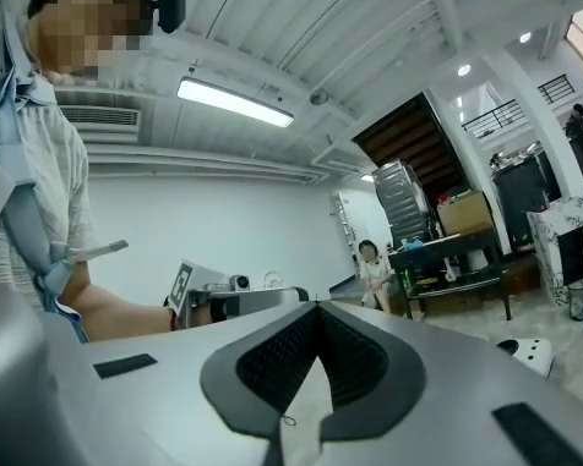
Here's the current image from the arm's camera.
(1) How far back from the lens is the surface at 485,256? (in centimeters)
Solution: 149.4
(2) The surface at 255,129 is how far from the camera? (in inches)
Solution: 92.0
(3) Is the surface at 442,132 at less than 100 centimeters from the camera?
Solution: no
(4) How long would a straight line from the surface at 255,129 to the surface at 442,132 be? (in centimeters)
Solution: 314.3
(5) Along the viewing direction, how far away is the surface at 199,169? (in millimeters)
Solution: 2531
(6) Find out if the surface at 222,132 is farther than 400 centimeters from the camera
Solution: no
